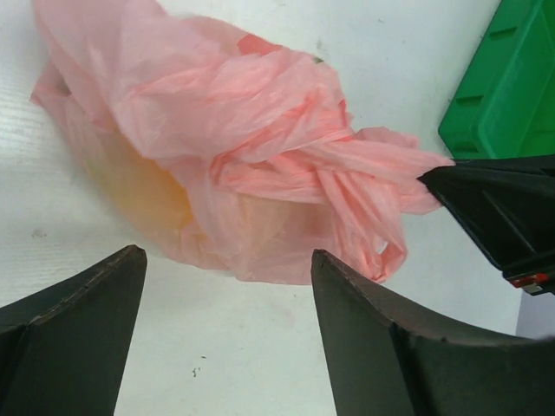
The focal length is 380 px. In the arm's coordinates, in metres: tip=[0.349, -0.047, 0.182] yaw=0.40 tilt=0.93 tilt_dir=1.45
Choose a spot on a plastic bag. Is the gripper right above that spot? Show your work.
Plastic bag: at (201, 116)
Going straight down, the gripper lands at: (110, 210)
Gap right in the picture ≈ 0.007 m
Gap up in the picture ≈ 0.058 m
Picture right, in the arm's axes = (cos(yaw), sin(yaw)) = (cos(0.40), sin(0.40)) = (0.921, 0.389)
Picture up, in the arm's axes = (-sin(yaw), cos(yaw)) = (-0.389, 0.921)
Move = gap right × picture right + gap up × picture up = 0.007 × (0.921, 0.389) + 0.058 × (-0.389, 0.921) = (-0.016, 0.056) m
New position = tip + move = (0.349, -0.047) + (-0.016, 0.056) = (0.333, 0.009) m
Distance to move = √((-0.016)² + 0.056²) = 0.058 m
Lined up (within 0.02 m)? 0.058 ≥ 0.02, so no
